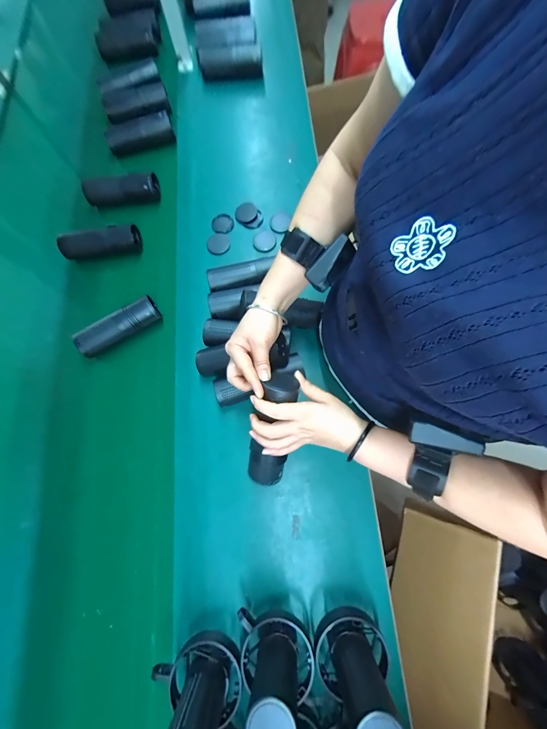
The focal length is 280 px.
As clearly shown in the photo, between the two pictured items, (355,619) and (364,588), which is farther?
(364,588)

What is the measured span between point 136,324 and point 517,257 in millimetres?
575

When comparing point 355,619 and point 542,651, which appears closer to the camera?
point 355,619

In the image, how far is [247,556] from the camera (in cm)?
48.4

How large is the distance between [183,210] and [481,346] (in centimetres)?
71.4

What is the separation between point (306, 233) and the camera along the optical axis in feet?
1.191

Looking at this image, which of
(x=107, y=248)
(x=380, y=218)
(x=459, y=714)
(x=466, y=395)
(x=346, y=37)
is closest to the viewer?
(x=466, y=395)

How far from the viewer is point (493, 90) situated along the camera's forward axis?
0.147m

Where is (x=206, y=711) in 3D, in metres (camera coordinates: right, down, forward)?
(-0.078, 0.401, 0.327)

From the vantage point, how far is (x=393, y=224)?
0.200m

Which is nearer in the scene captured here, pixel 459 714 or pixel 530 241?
pixel 530 241

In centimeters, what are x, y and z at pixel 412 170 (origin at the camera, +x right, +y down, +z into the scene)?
(9.1, -12.7, 18.5)

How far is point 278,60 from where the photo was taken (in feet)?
3.065

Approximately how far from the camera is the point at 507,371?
0.481ft

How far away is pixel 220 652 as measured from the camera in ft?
1.321

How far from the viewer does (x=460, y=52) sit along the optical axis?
0.518ft

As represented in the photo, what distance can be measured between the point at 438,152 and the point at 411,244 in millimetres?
52

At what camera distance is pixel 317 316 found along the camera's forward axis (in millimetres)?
529

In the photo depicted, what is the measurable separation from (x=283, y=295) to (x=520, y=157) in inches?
10.46

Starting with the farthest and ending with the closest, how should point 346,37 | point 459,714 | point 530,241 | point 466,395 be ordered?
point 346,37, point 459,714, point 466,395, point 530,241

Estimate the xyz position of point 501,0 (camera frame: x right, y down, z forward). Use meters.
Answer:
(0.113, -0.181, 0.140)

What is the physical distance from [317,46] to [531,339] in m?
1.700

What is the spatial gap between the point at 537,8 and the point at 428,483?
34.2 cm
